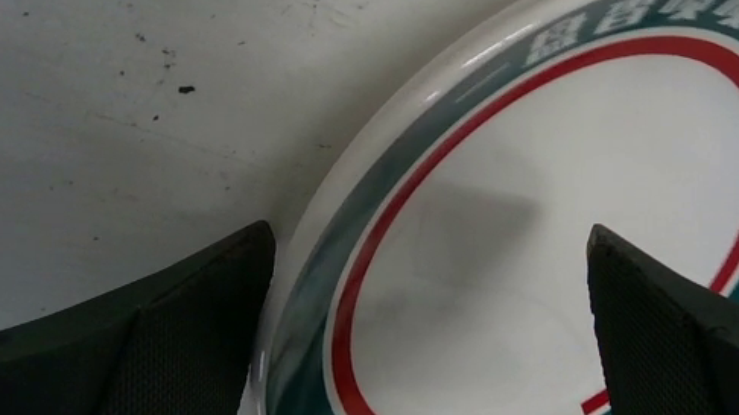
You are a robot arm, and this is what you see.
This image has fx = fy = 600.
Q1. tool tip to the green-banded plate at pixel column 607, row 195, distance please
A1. 6.7 cm

